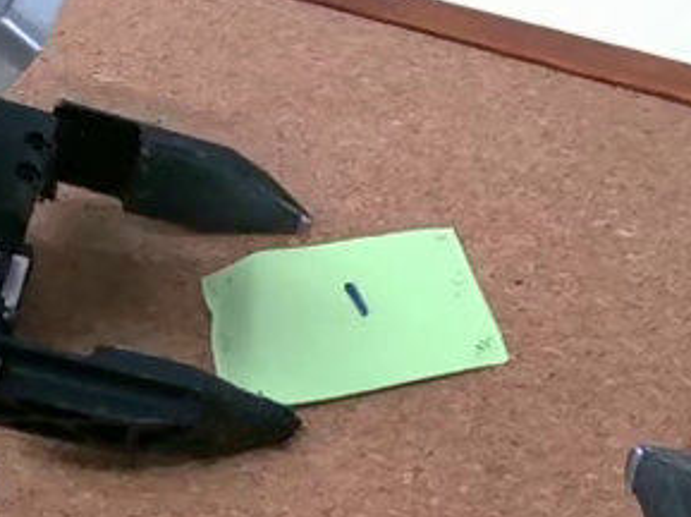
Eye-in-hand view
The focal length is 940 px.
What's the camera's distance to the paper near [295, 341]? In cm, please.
24.9
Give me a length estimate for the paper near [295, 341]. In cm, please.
7.3
